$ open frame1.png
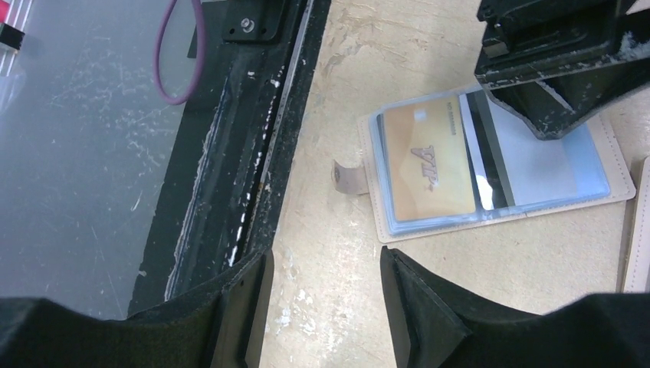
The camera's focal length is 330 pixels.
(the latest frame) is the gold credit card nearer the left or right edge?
Right.
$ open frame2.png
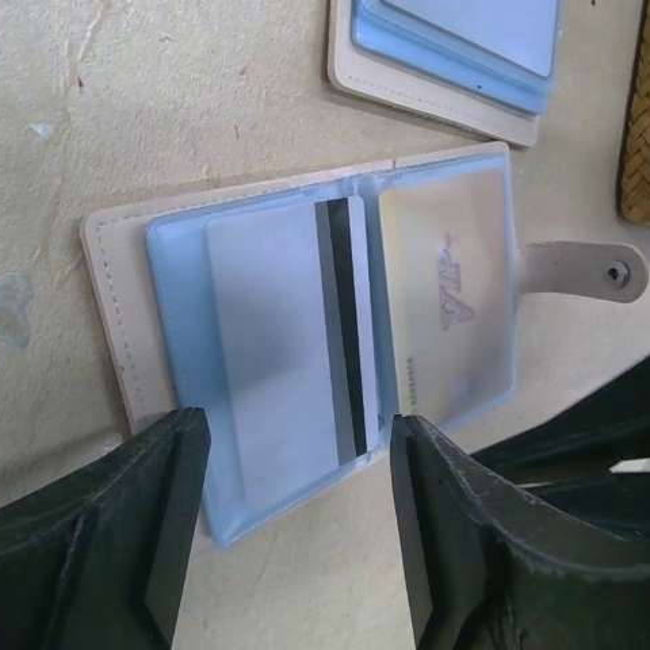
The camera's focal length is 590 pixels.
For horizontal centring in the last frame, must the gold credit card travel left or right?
Left.
